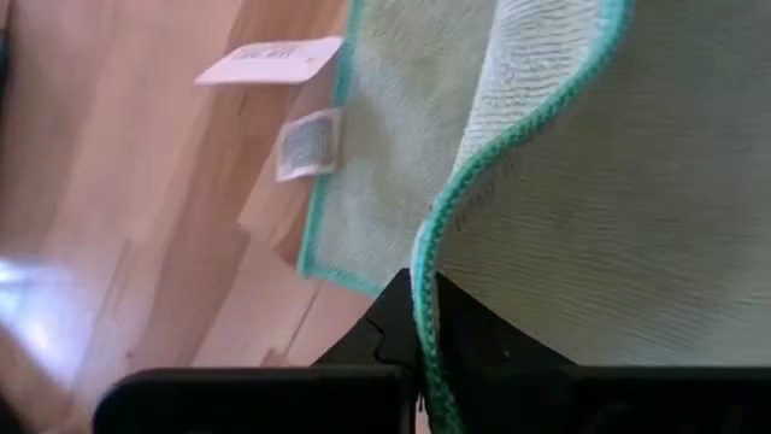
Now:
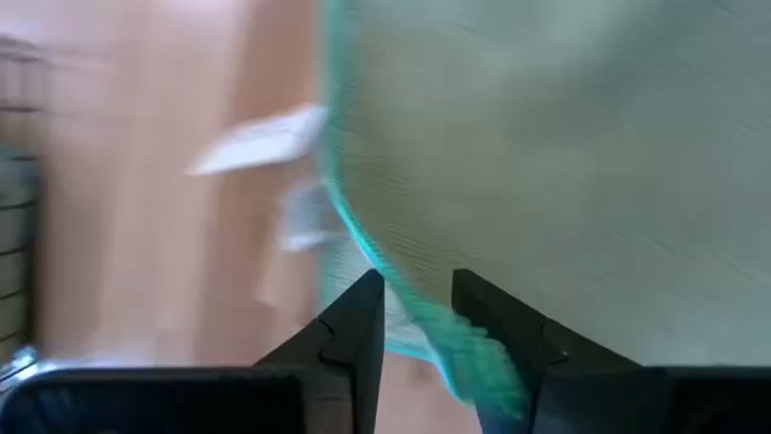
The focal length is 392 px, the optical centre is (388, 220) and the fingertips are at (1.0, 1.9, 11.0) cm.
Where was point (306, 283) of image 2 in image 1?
[291, 215]
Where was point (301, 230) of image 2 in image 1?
[297, 160]
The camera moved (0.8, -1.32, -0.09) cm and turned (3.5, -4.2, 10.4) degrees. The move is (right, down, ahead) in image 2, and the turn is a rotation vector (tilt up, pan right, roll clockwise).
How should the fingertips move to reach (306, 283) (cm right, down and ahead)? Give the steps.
Same point in image 1: (291, 215)
Lens distortion: small
With the camera's turn undone = (291, 215) rotated by (-3.5, 4.2, -10.4) degrees = (323, 254)
Parallax in y = 254 − 283 = -29 px
Pixels from centre = 254 − 220 = 34 px
Depth = (focal length × move down − pixels from centre × move ahead) ÷ parallax = (392 × (-1.32) − 34 × (-0.09)) ÷ (-29) = (-517.44 − (-3.06)) ÷ (-29) = -514.38 ÷ (-29) = 17.7 cm
Right of the camera = (x − centre x) × depth ÷ focal length = (306 − 388) × 17.7 ÷ 392 = -3.7 cm
Down from the camera = (y − centre y) × depth ÷ focal length = (283 − 220) × 17.7 ÷ 392 = 2.8 cm
Offset = (right, down, depth) − fingertips = (-3.7, 2.8, 17.7) − (1.0, 1.9, 11.0) = (-4.7, 0.9, 6.7) cm
Between the fingers? no
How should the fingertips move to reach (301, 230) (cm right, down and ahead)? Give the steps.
Same point in image 1: (297, 160)
Lens distortion: small
With the camera's turn undone = (297, 160) rotated by (-3.5, 4.2, -10.4) degrees = (320, 199)
Parallax in y = 199 − 230 = -31 px
Pixels from centre = 199 − 220 = -21 px
Depth = (focal length × move down − pixels from centre × move ahead) ÷ parallax = (392 × (-1.32) − (-21) × (-0.09)) ÷ (-31) = (-517.44 − 1.89) ÷ (-31) = -519.33 ÷ (-31) = 16.8 cm
Right of the camera = (x − centre x) × depth ÷ focal length = (301 − 388) × 16.8 ÷ 392 = -3.7 cm
Down from the camera = (y − centre y) × depth ÷ focal length = (230 − 220) × 16.8 ÷ 392 = 0.4 cm
Offset = (right, down, depth) − fingertips = (-3.7, 0.4, 16.8) − (1.0, 1.9, 11.0) = (-4.7, -1.5, 5.8) cm
Between the fingers? no
